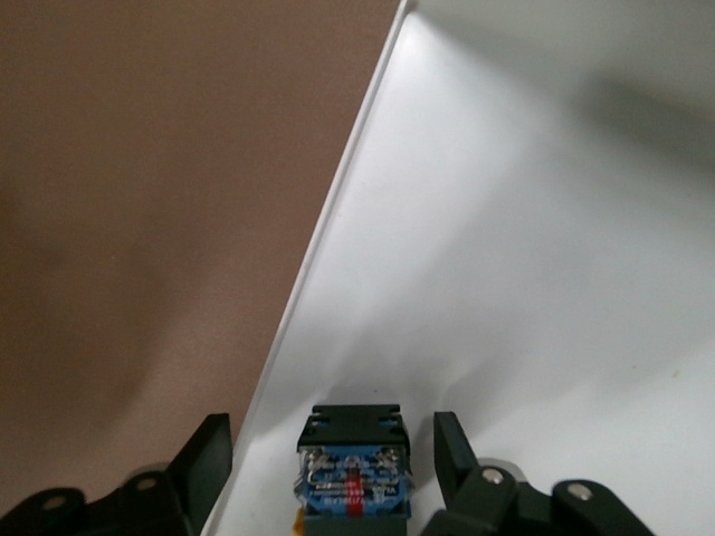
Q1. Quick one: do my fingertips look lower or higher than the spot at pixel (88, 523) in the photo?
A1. The fingertips are higher in the photo.

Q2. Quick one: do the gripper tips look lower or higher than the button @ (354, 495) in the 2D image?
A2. The gripper tips are higher in the 2D image.

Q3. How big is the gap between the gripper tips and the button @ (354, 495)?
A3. Something like 1.0in.

